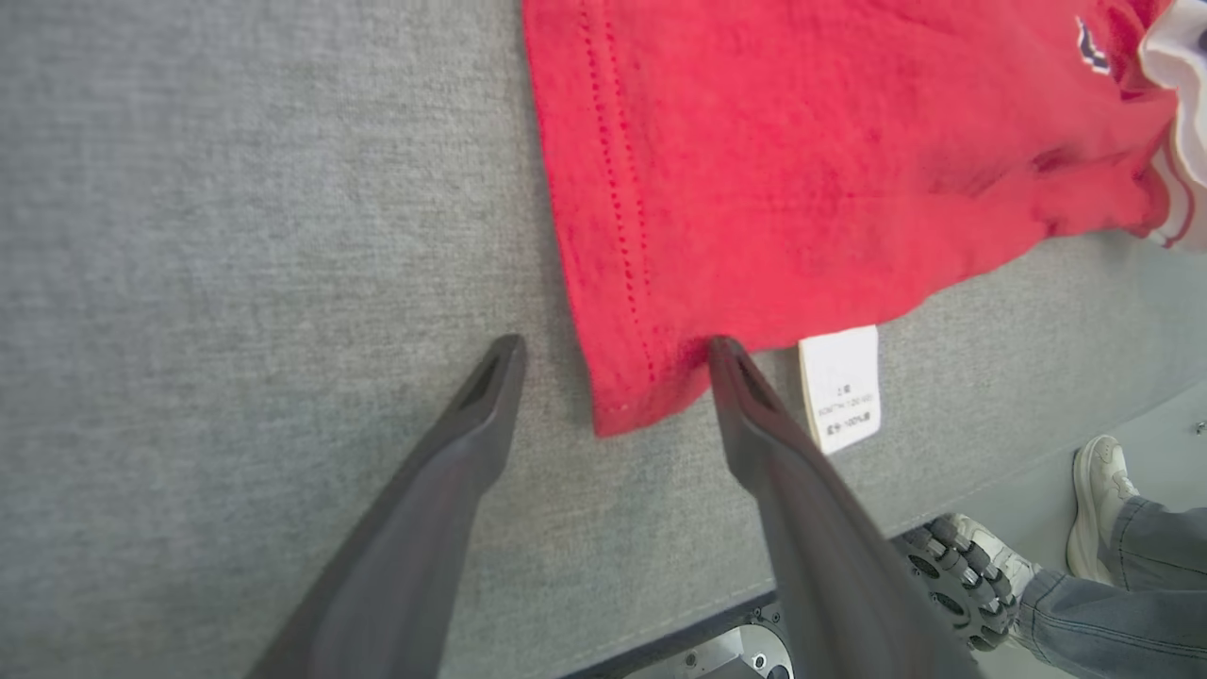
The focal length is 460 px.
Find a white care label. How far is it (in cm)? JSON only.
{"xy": [842, 387], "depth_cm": 12.8}
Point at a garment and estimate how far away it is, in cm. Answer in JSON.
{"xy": [801, 170], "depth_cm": 11.3}
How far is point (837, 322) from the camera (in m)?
0.12
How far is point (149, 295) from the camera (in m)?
0.07
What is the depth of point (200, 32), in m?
0.07
